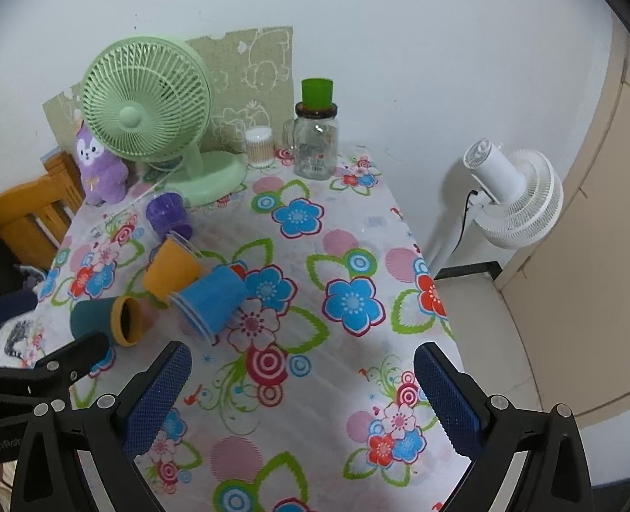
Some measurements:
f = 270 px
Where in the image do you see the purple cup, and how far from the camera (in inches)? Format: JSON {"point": [169, 213], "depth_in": 14}
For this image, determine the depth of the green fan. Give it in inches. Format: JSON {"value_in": 11}
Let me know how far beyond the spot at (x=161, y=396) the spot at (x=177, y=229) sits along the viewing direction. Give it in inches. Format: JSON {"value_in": 11}
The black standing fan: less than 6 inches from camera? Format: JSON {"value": null}
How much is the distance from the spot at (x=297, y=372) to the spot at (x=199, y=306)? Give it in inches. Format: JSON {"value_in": 5}
